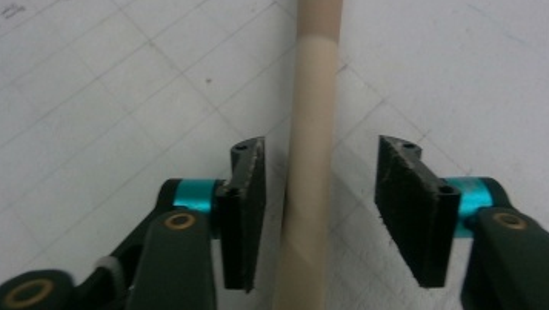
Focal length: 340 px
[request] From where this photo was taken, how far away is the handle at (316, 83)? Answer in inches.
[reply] 4.6 inches
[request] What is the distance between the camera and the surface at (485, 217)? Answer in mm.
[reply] 65 millimeters
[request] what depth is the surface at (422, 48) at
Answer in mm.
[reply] 129 millimeters
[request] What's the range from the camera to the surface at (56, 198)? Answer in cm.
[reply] 11.3 centimeters
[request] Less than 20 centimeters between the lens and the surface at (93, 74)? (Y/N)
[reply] Y
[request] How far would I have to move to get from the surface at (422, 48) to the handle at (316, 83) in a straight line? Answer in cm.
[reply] 4.9 centimeters
